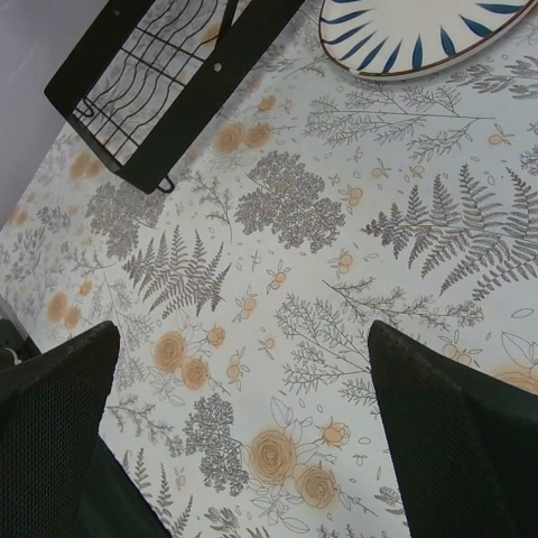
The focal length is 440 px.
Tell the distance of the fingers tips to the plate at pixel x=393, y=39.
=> ~35.9 centimeters
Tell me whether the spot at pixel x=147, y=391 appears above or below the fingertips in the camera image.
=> below
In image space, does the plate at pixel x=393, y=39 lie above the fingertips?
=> yes
